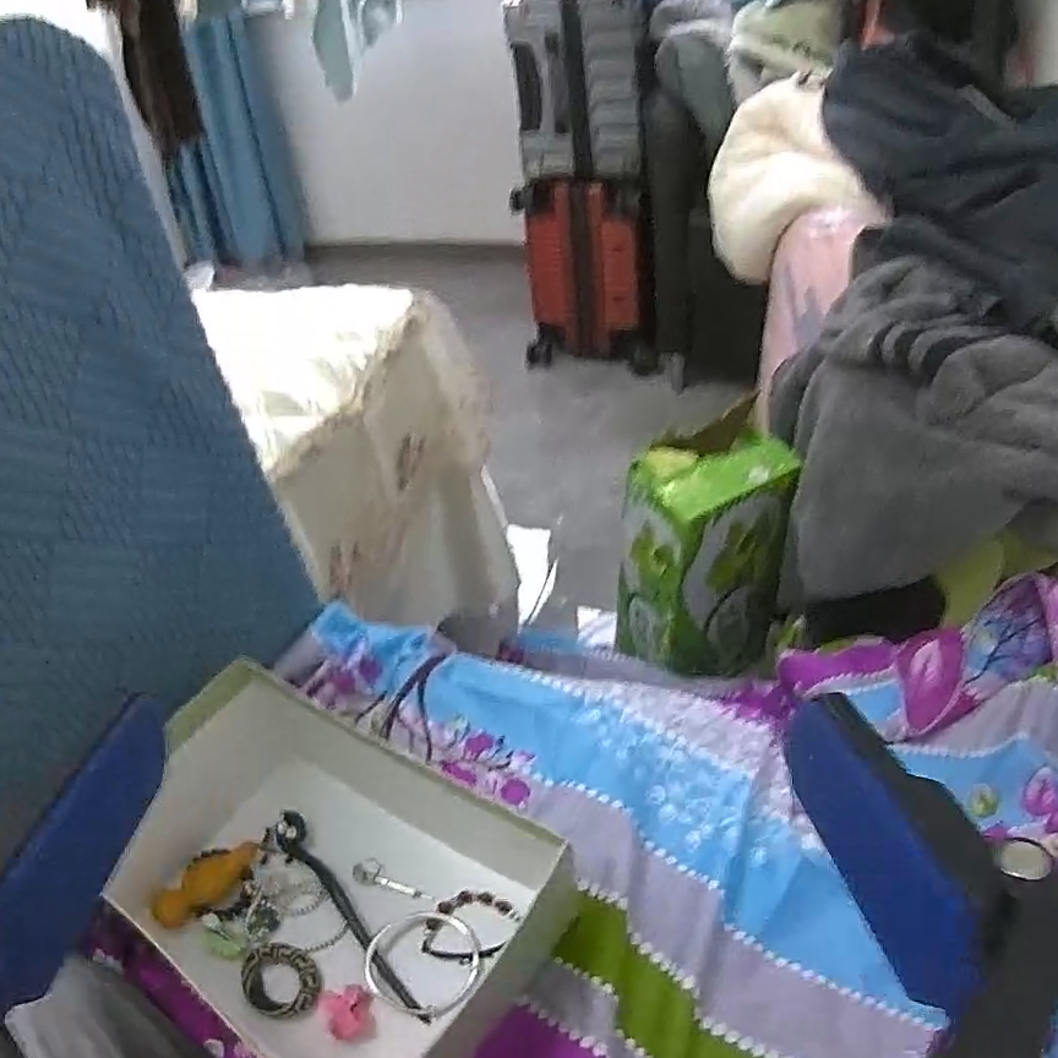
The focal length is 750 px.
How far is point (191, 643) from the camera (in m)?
0.465
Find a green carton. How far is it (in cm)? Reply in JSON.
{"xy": [709, 498], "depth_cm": 75.9}
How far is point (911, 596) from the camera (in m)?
0.618
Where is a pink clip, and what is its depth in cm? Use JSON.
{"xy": [349, 1008], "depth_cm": 33.7}
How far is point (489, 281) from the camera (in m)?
2.158
